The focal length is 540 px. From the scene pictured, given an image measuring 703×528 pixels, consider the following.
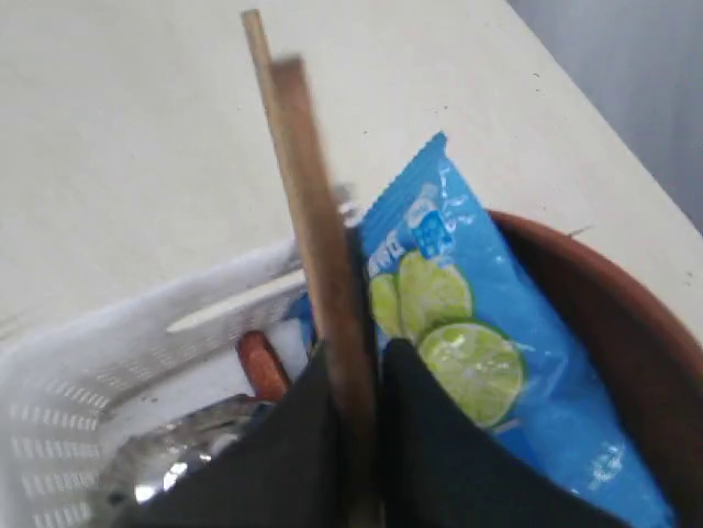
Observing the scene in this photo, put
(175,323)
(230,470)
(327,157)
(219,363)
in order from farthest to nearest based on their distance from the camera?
(327,157)
(219,363)
(175,323)
(230,470)

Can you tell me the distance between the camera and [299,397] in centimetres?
8.9

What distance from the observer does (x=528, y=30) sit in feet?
1.117

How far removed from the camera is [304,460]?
6.9cm

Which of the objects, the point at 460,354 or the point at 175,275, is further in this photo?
the point at 175,275

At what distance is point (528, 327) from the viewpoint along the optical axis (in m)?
0.127

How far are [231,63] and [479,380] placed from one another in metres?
0.219

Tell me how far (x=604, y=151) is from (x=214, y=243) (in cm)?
23.0

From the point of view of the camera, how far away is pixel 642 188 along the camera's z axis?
1.042ft

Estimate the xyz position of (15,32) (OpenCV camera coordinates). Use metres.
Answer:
(-0.162, -0.102, 0.264)

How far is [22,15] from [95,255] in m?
0.130

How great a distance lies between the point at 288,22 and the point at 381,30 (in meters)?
0.054

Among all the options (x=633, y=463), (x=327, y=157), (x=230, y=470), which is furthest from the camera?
(x=327, y=157)

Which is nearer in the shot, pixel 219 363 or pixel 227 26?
pixel 219 363

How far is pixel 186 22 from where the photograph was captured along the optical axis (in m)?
0.287

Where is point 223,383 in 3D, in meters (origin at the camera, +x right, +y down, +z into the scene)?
(-0.054, 0.060, 0.232)

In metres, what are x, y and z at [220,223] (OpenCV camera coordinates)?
(-0.061, -0.009, 0.255)

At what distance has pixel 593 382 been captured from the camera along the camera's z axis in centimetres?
13.0

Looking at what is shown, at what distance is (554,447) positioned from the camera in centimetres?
12.8

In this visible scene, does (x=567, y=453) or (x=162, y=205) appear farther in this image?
(x=162, y=205)

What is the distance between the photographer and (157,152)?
26.0 cm

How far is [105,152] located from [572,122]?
10.10 inches

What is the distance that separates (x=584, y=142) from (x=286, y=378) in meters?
0.221
